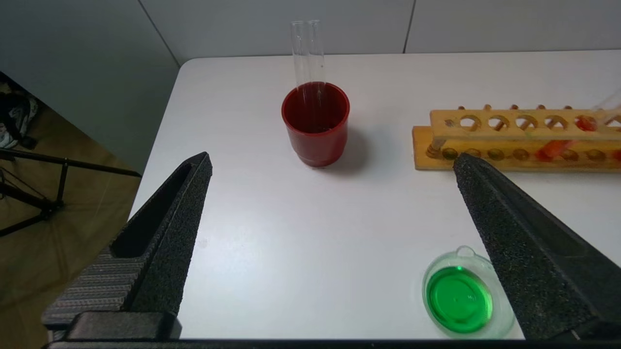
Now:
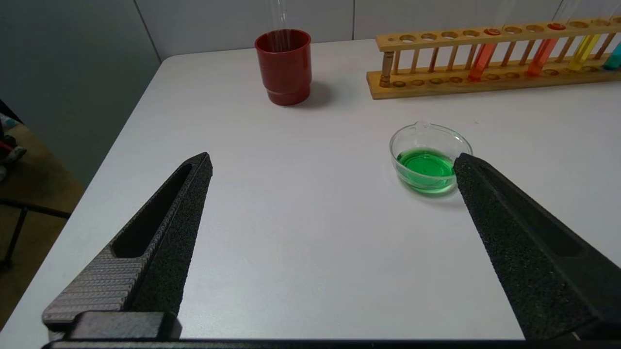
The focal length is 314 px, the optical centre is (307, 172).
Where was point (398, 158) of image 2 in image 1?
[430, 278]
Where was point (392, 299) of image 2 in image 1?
out of view
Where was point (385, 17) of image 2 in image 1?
[450, 33]
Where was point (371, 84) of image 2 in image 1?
[416, 147]
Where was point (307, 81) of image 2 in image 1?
[341, 146]
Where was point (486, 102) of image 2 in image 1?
[551, 192]
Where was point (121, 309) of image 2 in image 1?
on the gripper
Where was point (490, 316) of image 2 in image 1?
out of view
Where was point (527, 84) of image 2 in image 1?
[612, 170]
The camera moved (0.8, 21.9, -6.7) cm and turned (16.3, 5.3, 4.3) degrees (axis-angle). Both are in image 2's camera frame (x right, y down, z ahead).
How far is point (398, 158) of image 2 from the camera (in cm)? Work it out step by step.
Same point in image 1: (430, 278)
Lens distortion: small
Corrected for the turn = (430, 278) rotated by (-16.3, -5.3, -4.3) degrees = (425, 375)
Disparity in y = 375 − 158 = 217 px
Pixels from centre = 375 − 172 = 203 px
Depth = (focal length × move down − pixels from centre × move ahead) ÷ disparity = (314 × 21.9 − 203 × (-6.7)) ÷ 217 = (6876.6 − (-1360.1)) ÷ 217 = 8236.7 ÷ 217 = 38.0 cm
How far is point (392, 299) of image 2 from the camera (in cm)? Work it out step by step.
Same point in image 1: out of view, so can't triangulate
Estimated depth ≈ 27.6 cm
